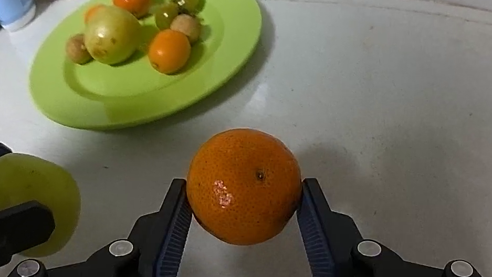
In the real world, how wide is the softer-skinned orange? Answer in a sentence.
It measures about 1.6 inches.
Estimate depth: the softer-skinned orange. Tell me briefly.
Somewhere near 3.9 inches.
